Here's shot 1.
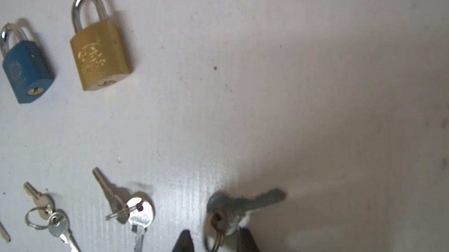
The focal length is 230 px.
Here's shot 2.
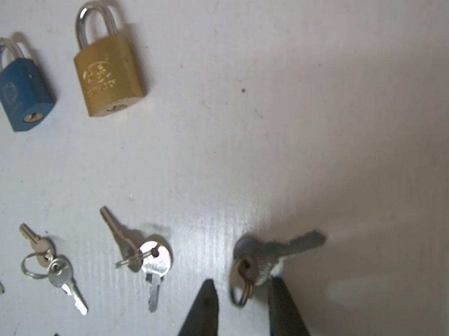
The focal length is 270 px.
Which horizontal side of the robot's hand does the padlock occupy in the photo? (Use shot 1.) left
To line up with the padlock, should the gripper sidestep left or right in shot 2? left
